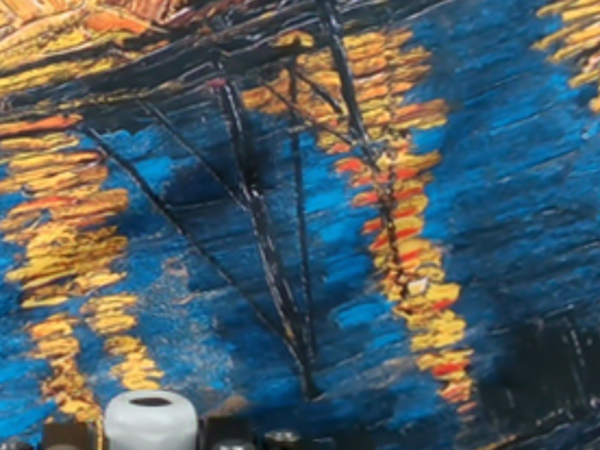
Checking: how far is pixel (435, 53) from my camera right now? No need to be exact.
49 centimeters, roughly.
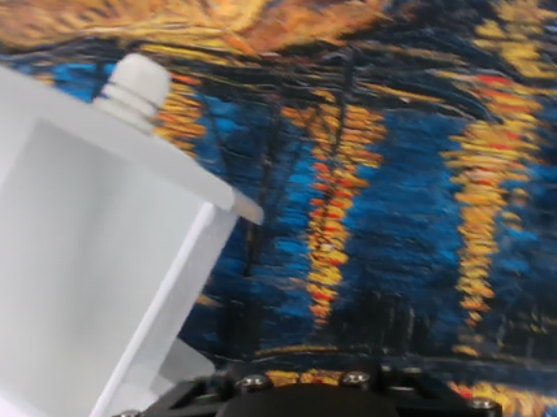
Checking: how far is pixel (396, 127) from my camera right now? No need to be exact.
45 centimeters, roughly.
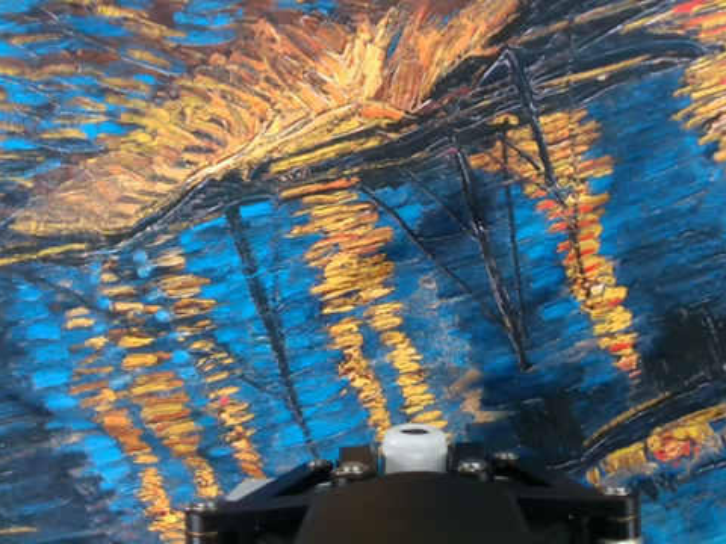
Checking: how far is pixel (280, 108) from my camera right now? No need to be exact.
49 centimeters, roughly.
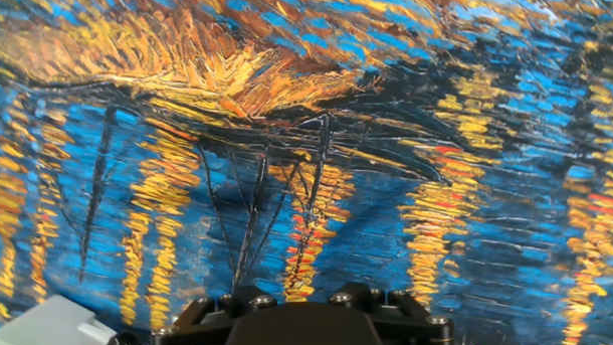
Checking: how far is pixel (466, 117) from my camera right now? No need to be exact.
46 centimeters, roughly.
